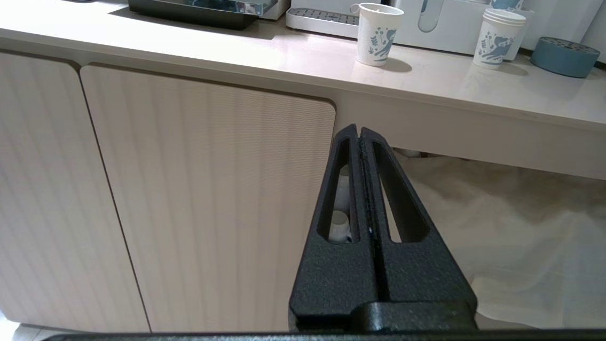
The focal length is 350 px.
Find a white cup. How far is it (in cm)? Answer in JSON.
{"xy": [379, 15], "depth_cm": 54.0}
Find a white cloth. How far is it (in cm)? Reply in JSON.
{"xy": [535, 226], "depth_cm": 79.3}
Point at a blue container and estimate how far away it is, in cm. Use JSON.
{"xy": [566, 58], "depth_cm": 70.8}
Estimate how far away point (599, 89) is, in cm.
67.9
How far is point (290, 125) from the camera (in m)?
0.560
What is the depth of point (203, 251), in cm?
74.5
